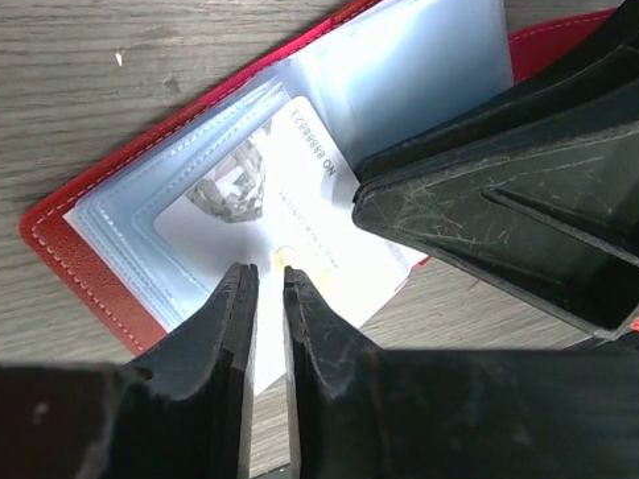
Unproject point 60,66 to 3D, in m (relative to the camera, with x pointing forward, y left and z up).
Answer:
(0.116, 0.062, 0.041)

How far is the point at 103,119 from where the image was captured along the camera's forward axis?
0.127 meters

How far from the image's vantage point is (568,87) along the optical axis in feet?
0.499

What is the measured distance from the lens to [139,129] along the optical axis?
13.3 centimetres

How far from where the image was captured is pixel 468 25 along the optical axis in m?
0.167

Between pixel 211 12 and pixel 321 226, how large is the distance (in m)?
0.071

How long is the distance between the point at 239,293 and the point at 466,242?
0.233ft

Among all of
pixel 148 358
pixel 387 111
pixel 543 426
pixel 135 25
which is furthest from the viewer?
pixel 387 111

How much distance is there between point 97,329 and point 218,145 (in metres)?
0.067

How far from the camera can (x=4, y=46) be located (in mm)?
109

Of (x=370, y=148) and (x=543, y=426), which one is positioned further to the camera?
(x=370, y=148)

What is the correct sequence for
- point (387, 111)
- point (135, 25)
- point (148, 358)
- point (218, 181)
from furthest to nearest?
point (387, 111) → point (218, 181) → point (135, 25) → point (148, 358)

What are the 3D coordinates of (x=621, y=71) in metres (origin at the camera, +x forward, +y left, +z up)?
(0.150, -0.085, 0.047)

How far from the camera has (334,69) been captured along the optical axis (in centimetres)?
15.2

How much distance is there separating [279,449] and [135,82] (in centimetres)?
16.4

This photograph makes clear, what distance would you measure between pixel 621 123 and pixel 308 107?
0.078 m

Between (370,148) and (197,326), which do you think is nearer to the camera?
(197,326)

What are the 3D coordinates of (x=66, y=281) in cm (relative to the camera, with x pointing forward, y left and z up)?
(13.9, 7.0, -1.2)

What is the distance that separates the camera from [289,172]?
0.498 feet

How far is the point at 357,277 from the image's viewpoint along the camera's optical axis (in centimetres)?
18.2

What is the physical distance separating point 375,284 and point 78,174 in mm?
106

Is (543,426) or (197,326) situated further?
(197,326)

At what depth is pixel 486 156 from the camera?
0.137 meters
